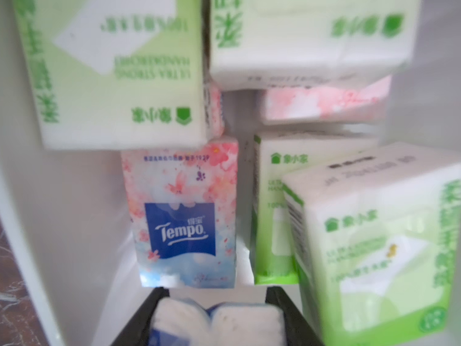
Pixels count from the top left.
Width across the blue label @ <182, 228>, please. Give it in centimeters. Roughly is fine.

3 cm

